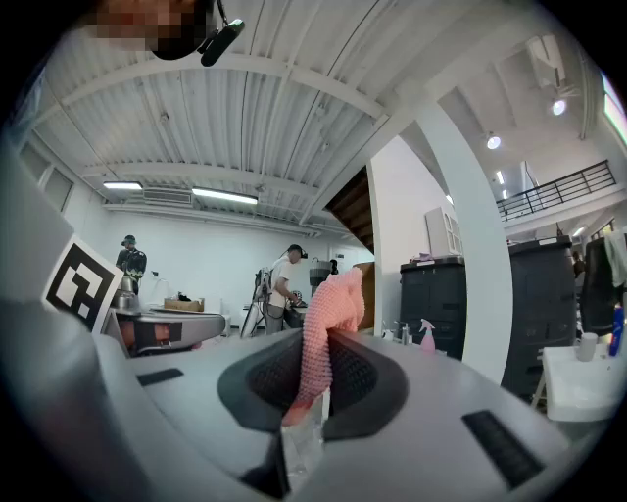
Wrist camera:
Q1. I want to know how far point 302,158 is from the camera.
A1. 6.6 feet

Q2. Tell me the distance between point 302,158 and point 416,166.
A2. 7.1 feet

Q3. Need to know if point 202,209 is further from the camera than point 222,173. Reply YES or NO.
A3. YES

Q4. How far back from the lens is point 283,232?
A4. 13.3 feet

